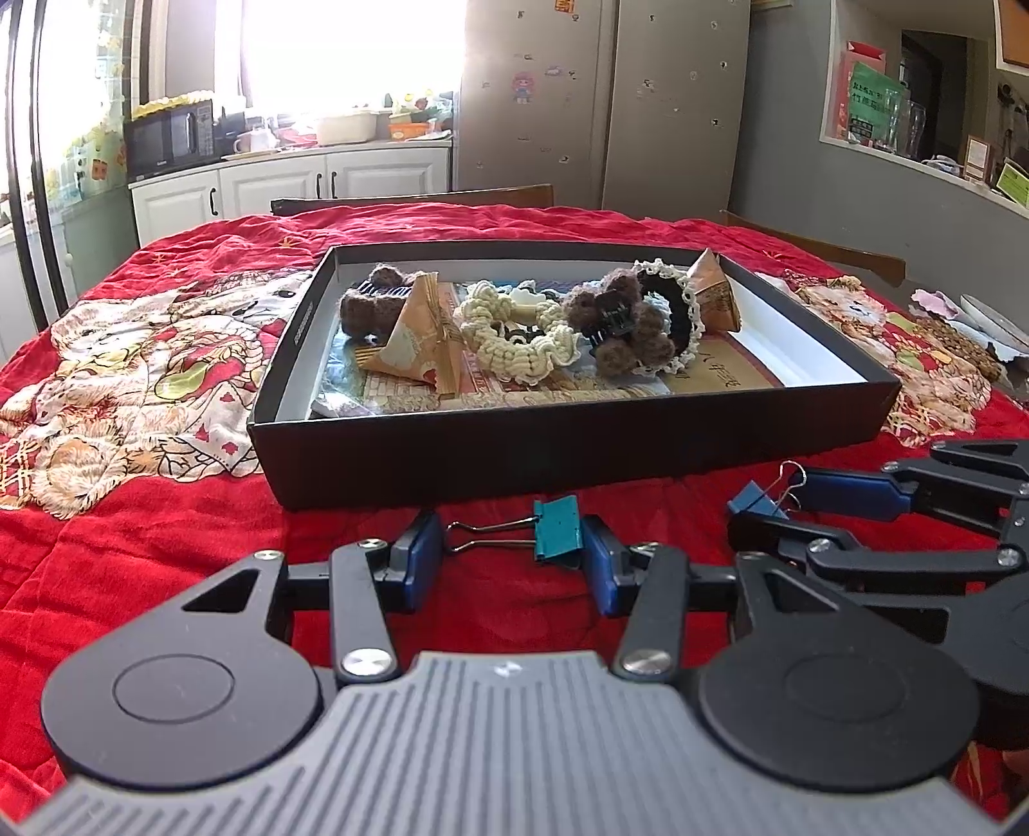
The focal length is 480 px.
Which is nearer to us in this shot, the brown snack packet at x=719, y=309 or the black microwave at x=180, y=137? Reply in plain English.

The nearer one is the brown snack packet.

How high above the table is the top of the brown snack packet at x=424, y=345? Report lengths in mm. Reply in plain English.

Its top is 47 mm up.

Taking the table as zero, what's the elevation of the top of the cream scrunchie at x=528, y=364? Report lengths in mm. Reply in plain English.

Its top is 35 mm up.

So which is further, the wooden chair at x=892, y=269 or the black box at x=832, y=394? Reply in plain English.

The farther one is the wooden chair.

